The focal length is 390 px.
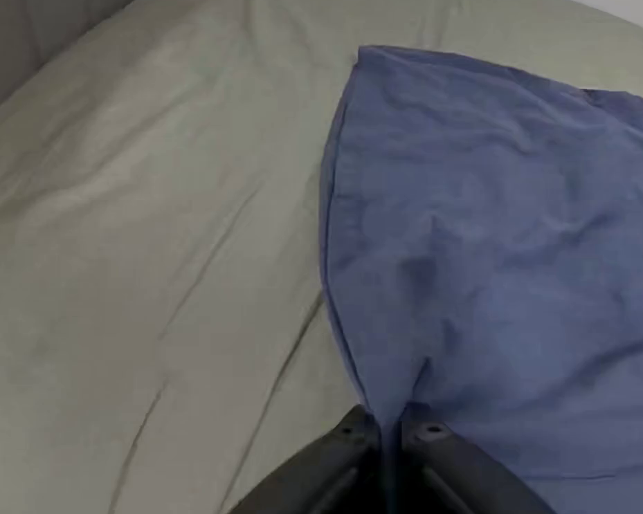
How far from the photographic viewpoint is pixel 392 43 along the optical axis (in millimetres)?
446

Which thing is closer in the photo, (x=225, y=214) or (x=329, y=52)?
(x=225, y=214)

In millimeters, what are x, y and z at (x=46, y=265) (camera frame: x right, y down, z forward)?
(-202, 8, 246)

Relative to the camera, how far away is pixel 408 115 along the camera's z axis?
1.094 feet

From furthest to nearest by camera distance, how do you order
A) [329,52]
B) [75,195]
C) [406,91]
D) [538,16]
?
[538,16] → [329,52] → [406,91] → [75,195]

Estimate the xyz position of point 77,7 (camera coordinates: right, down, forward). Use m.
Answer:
(-0.423, -0.397, 0.491)

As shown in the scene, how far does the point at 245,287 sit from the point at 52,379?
136mm

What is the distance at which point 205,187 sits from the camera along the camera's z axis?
0.286 m

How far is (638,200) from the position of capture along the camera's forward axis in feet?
0.818

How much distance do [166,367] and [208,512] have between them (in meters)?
0.081

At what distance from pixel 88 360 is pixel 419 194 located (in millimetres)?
241

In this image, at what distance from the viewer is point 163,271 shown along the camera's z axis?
24.4 centimetres

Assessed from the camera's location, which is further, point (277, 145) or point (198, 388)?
point (277, 145)

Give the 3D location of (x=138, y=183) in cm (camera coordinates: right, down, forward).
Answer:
(-14.6, -5.6, 29.2)

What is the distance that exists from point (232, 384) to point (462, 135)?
0.860 feet

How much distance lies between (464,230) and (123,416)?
23.2 centimetres

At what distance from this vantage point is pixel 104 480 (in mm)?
167

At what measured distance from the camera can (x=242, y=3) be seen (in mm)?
553

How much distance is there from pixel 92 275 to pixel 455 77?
383 mm

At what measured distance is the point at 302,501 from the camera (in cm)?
6.6

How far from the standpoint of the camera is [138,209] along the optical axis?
27.5cm

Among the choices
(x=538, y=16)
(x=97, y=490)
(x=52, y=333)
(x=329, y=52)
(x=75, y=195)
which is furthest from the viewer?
(x=538, y=16)

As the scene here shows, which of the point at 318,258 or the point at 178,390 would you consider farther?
the point at 318,258
